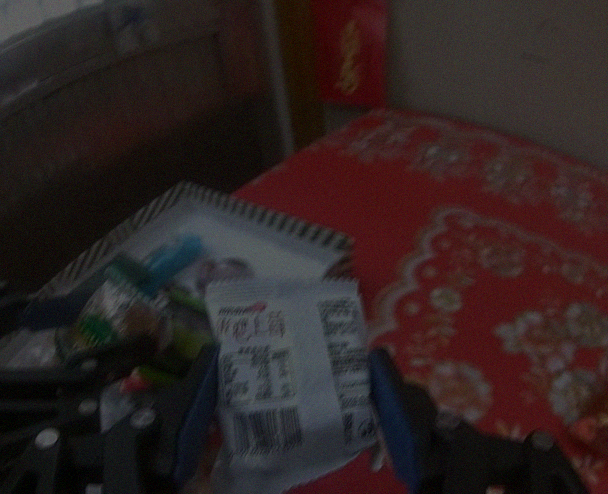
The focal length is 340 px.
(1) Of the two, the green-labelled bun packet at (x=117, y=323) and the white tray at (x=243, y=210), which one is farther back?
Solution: the white tray
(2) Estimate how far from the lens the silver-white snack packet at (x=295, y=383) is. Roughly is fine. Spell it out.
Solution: ten centimetres
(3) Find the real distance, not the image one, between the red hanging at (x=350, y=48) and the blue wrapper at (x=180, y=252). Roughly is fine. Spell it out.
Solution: fifty-seven centimetres
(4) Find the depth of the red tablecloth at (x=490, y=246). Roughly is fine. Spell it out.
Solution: thirty centimetres
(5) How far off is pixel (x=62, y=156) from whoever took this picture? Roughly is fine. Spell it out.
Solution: thirty-nine centimetres
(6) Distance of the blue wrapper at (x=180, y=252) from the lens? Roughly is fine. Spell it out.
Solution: thirty centimetres
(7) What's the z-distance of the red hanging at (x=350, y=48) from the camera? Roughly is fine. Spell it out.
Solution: sixty-one centimetres
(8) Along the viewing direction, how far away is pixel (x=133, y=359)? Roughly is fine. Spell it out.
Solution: fourteen centimetres
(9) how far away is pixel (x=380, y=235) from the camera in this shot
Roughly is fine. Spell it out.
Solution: thirty-two centimetres
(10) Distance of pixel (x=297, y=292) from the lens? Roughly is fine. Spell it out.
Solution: thirteen centimetres
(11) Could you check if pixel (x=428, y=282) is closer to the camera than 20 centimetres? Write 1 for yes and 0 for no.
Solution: 0
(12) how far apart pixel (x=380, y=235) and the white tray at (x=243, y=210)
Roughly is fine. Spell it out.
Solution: fourteen centimetres
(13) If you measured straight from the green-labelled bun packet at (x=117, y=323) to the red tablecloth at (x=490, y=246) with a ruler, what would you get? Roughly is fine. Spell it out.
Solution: thirty-two centimetres
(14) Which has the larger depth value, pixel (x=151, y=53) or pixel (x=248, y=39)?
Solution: pixel (x=248, y=39)
